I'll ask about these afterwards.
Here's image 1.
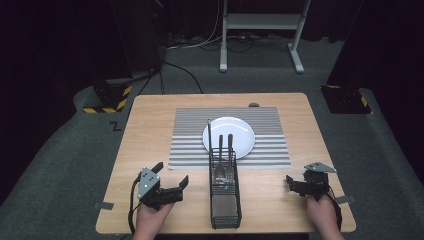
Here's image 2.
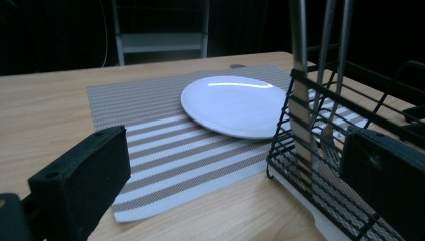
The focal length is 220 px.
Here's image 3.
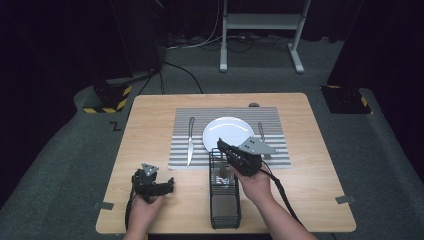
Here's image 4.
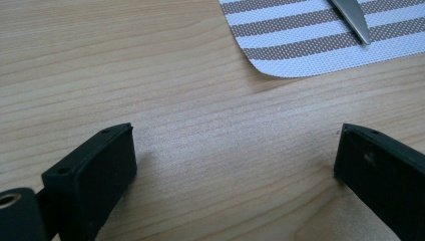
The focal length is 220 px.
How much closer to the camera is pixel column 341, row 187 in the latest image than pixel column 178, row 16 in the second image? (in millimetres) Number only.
1830

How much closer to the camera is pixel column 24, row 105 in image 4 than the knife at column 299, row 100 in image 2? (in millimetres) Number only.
74

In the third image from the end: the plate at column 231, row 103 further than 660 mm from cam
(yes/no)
no

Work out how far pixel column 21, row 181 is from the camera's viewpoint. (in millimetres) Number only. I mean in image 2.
219

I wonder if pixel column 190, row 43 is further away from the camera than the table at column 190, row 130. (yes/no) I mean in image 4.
yes

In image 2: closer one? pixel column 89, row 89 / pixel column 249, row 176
pixel column 249, row 176

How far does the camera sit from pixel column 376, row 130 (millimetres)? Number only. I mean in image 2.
370

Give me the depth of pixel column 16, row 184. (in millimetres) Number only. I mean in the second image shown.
216

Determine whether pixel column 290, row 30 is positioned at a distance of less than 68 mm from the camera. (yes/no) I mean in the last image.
no

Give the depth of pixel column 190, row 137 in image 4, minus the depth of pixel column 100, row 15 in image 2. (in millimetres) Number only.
-1581

